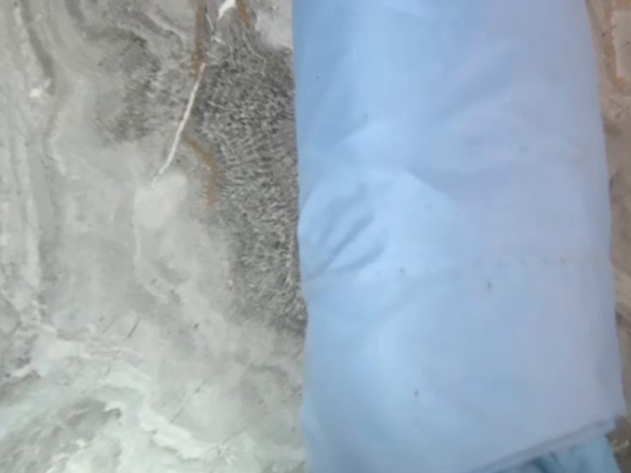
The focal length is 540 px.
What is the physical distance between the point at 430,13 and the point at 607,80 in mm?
70

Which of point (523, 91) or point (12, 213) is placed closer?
point (523, 91)

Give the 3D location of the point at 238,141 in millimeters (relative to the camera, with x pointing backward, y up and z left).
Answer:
(-152, 24, 19)

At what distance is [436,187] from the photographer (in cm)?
9.2

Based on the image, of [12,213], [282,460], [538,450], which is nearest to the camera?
[538,450]

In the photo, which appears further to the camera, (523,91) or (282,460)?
(282,460)

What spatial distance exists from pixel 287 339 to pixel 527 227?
0.073m

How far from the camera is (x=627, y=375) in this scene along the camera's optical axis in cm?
12.6

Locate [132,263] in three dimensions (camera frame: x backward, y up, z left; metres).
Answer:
(-0.153, -0.006, 0.045)

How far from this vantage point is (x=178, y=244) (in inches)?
5.96

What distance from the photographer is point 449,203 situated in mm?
91

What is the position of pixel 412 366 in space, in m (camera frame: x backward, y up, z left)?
(-0.086, -0.020, -0.016)

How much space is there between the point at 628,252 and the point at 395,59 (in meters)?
0.083

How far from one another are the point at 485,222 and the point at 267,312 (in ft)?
0.234

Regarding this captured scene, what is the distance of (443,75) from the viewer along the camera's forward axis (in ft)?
0.315

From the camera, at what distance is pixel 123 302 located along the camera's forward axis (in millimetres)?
152

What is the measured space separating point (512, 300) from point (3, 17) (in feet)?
0.515

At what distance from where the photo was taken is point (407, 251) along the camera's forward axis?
0.091 m

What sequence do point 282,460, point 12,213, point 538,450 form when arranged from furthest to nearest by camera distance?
1. point 12,213
2. point 282,460
3. point 538,450

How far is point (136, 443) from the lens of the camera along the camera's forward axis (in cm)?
14.7

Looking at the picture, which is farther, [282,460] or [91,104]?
[91,104]

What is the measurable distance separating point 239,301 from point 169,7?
0.260ft

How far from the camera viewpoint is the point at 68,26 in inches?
6.49
